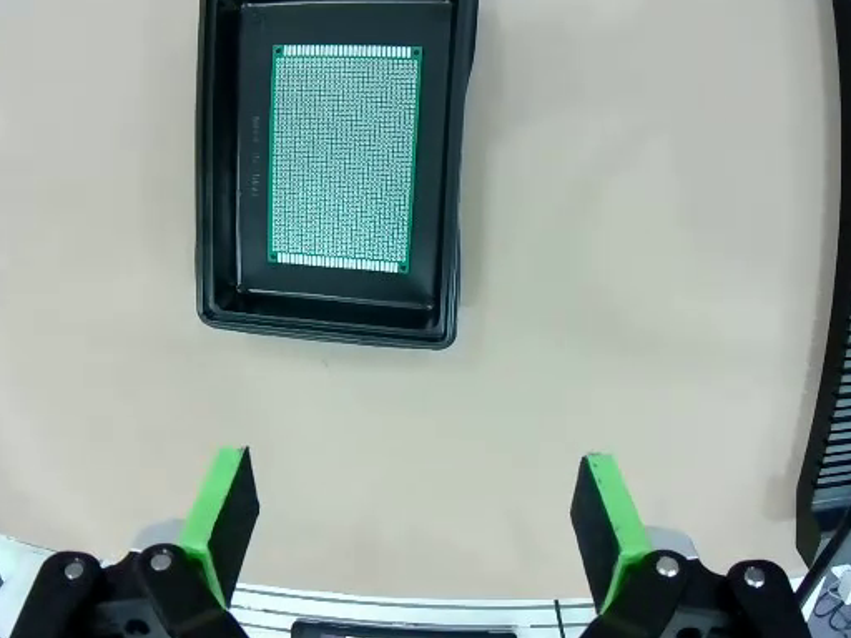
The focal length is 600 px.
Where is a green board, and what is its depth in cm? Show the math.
Location: (344, 117)
Edge pixels: (336, 268), (347, 46)
Size in the image = sqrt((347 - 336)**2 + (268 - 46)**2) = 222 px
True size ~ 12.1 cm
Distance from the camera = focal length * true size / size in the image = 600 * 12.1 / 222 = 32.7 cm
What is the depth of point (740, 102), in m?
0.270
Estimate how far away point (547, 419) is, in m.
0.335
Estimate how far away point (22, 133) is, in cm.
33.2
